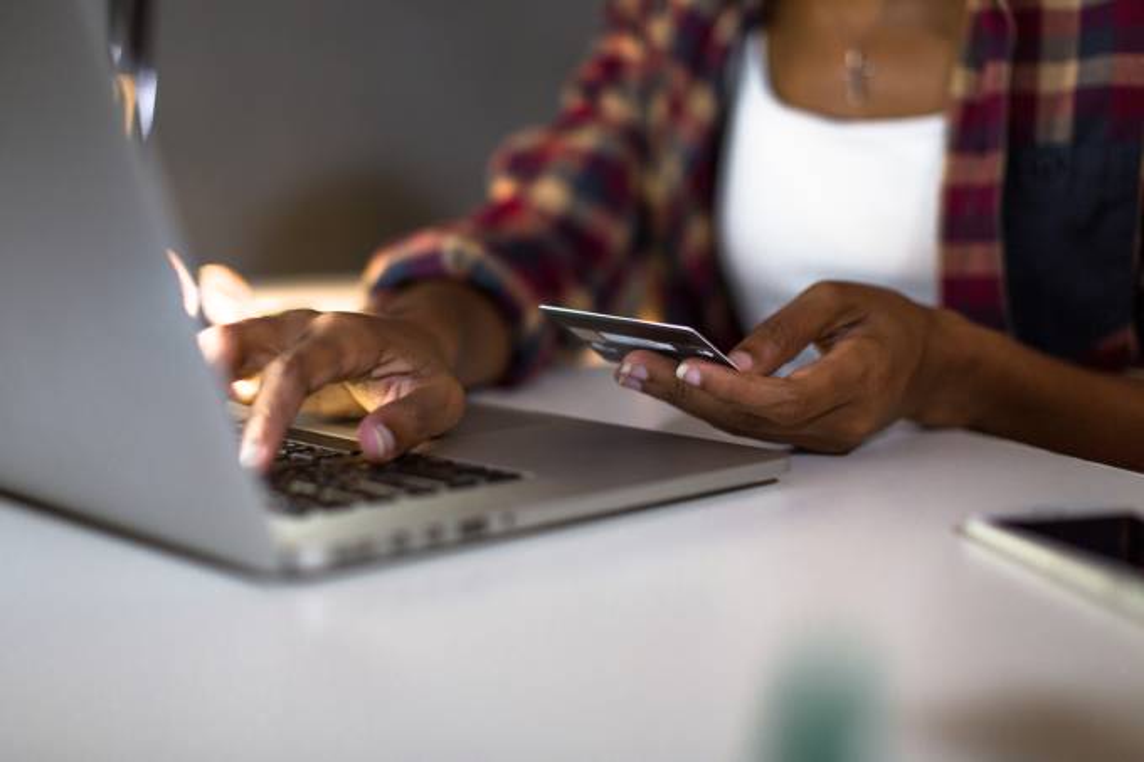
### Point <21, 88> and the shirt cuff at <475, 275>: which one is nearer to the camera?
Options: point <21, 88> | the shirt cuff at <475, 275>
point <21, 88>

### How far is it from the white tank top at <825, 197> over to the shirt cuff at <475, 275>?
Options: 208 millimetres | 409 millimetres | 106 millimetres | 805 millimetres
208 millimetres

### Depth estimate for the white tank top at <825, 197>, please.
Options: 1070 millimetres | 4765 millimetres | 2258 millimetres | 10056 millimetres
1070 millimetres

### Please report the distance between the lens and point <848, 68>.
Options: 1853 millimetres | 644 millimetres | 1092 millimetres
1092 millimetres

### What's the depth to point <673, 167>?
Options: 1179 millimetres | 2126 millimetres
1179 millimetres

